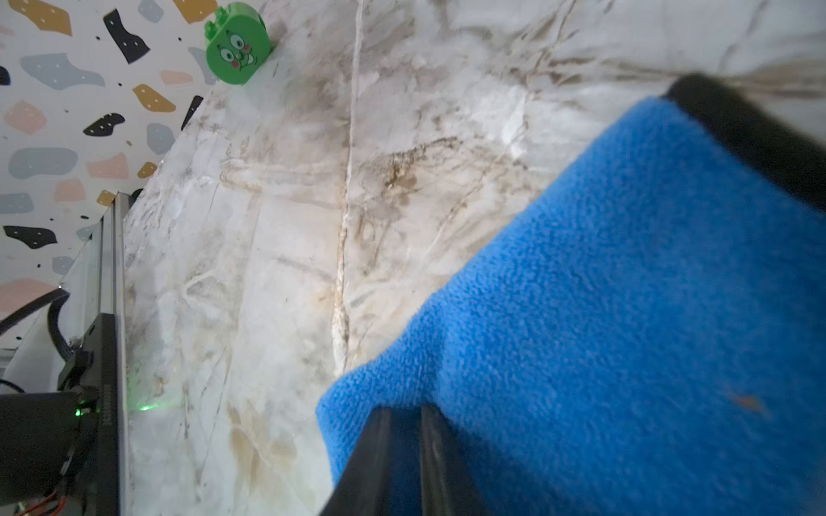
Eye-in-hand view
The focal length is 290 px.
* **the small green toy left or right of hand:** left
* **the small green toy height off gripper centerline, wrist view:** 0.128 m up
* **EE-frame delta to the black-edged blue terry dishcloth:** 0.053 m right; 0.033 m up; 0.006 m back
